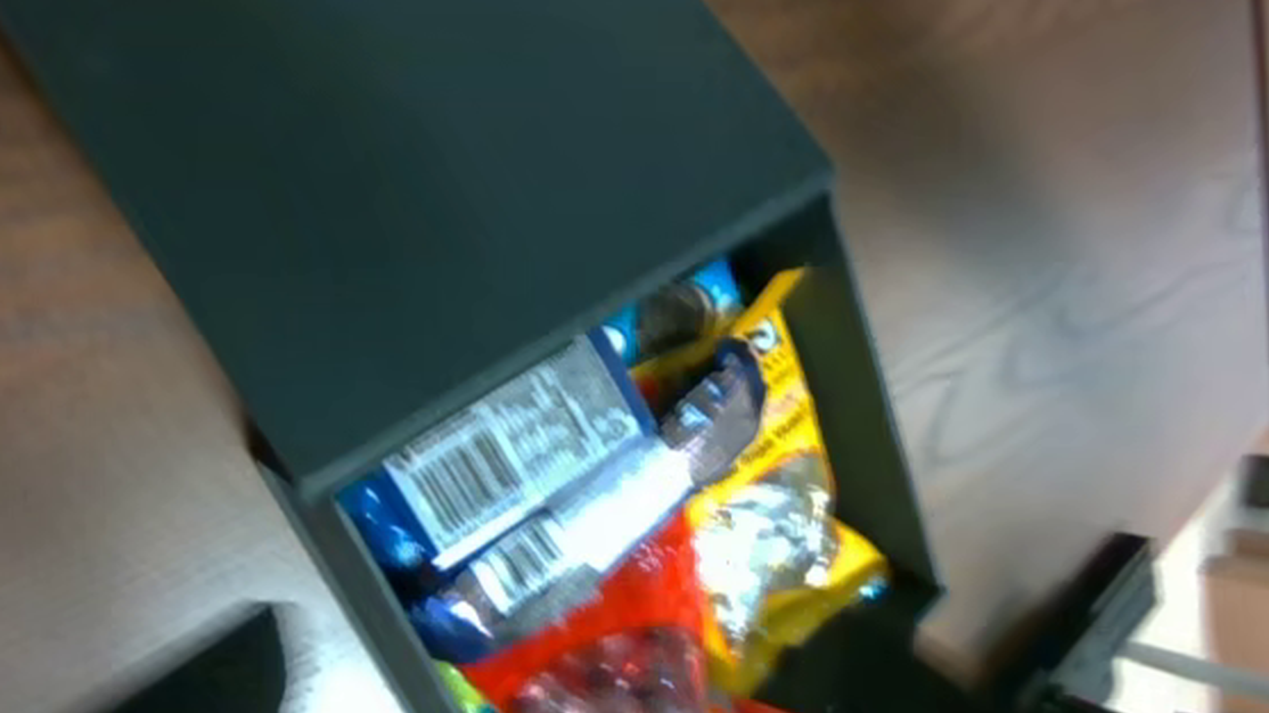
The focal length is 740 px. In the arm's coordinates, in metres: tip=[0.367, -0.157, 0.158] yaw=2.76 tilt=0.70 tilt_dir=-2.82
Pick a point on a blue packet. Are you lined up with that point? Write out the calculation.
Blue packet: pixel (465, 481)
Where the gripper would land if lowered straight down: (342, 518)
Offset right in the image ≈ 0.038 m
Offset up in the image ≈ 0.004 m
Image right, in the arm's axes = (cos(yaw), sin(yaw)) = (cos(2.76), sin(2.76)) = (-0.928, 0.372)
Image up, in the arm's axes = (-sin(yaw), cos(yaw)) = (-0.372, -0.928)
Move = offset right × image right + offset up × image up = 0.038 × (-0.928, 0.372) + 0.004 × (-0.372, -0.928) = (-0.037, 0.010) m
Target = tip + move = (0.367, -0.157) + (-0.037, 0.010) = (0.330, -0.147) m
Distance to move = √((-0.037)² + 0.010²) = 0.038 m
Lined up (within 0.02 m)? 0.038 ≥ 0.02, so no
